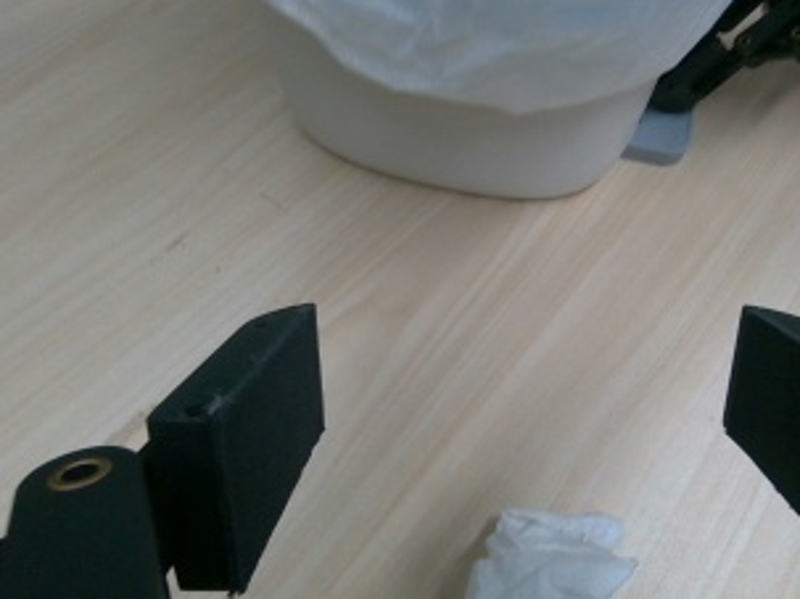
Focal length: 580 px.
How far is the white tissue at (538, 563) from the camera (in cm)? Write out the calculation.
Physical size ≈ 5.5 cm
Edges: (476, 563), (634, 563)
Apparent size = 634 - 476 = 158 px
Depth = focal length * physical size / apparent size = 580 * 5.5 / 158 = 20.2 cm
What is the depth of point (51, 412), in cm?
22.1
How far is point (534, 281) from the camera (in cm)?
26.2
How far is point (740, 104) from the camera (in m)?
0.324
